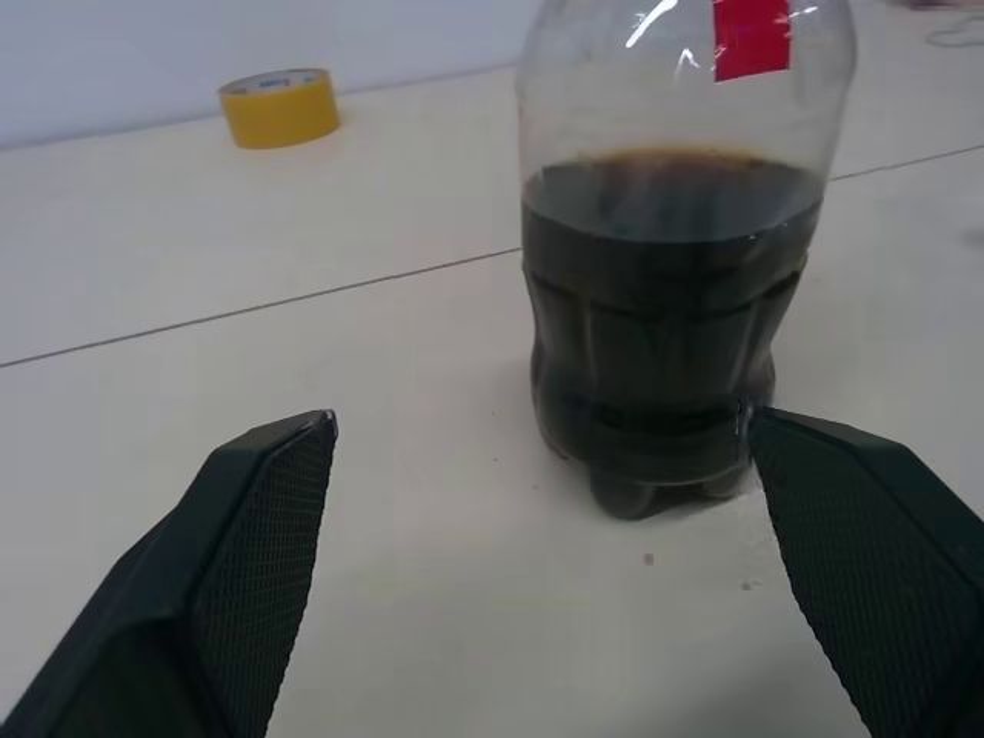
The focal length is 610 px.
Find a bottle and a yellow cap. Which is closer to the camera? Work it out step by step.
Bottle: pixel (643, 272), depth: about 11.3 cm
Yellow cap: pixel (274, 108), depth: about 42.4 cm
Depths: 11.3 < 42.4
Answer: bottle
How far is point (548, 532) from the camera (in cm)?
15.6
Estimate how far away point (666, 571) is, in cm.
14.5
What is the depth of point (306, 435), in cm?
8.9
